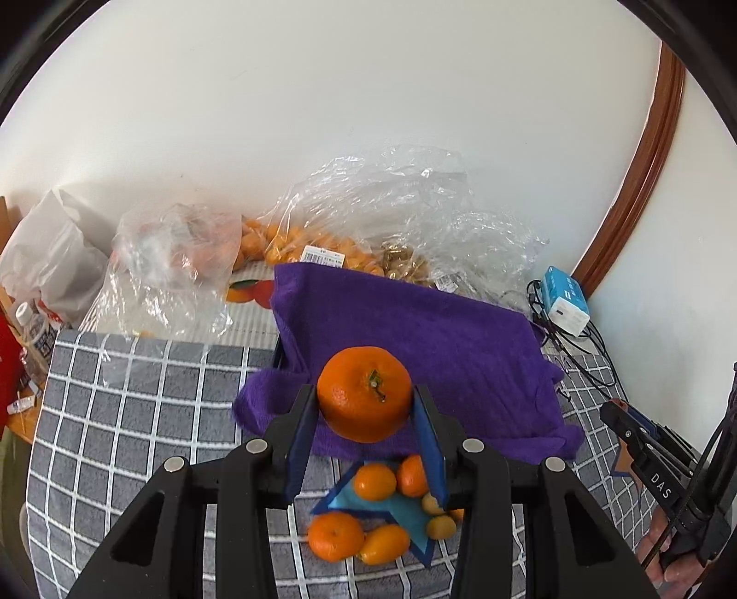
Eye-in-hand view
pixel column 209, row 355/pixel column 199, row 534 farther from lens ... Pixel column 209, row 355
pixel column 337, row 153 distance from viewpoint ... 36 cm
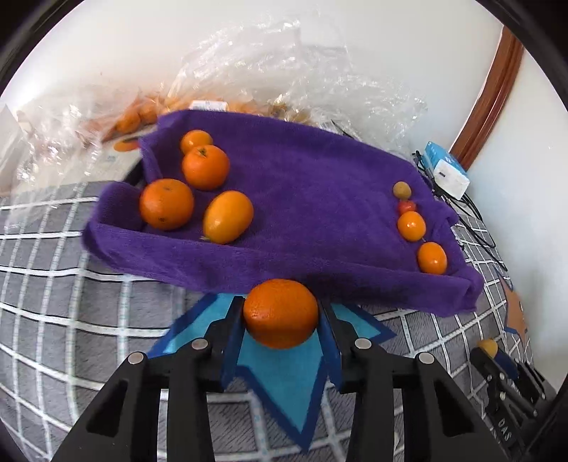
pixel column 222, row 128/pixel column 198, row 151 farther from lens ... Pixel column 222, row 128
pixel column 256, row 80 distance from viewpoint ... 26 cm
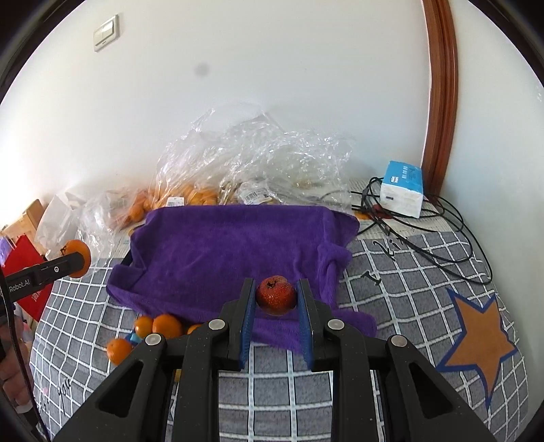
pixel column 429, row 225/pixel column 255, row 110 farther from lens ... Pixel column 255, row 110
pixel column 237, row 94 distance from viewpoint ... 37 cm
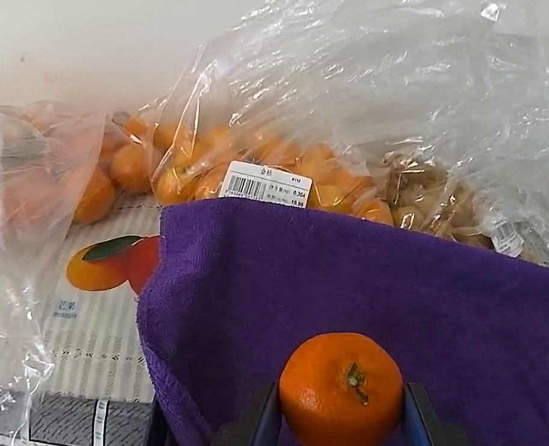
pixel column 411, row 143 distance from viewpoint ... 27 cm
